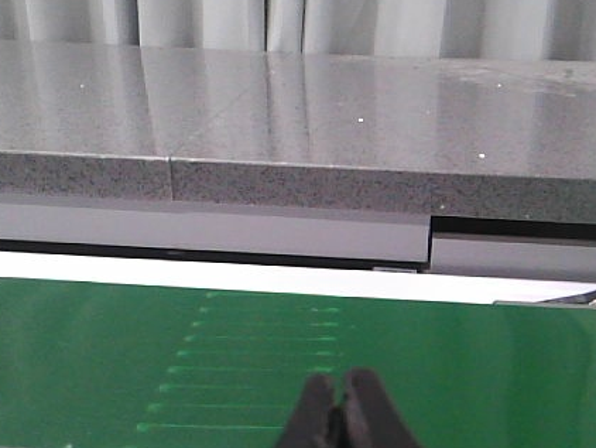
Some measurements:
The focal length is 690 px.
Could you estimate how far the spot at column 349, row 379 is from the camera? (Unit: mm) Close to 107 mm.
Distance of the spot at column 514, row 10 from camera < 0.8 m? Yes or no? no
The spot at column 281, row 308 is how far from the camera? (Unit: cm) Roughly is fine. Somewhere near 40 cm.
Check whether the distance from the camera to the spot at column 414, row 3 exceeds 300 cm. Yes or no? no
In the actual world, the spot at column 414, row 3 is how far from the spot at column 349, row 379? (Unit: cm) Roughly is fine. My estimate is 106 cm.
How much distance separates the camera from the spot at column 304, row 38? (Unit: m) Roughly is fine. Its depth is about 1.13 m.
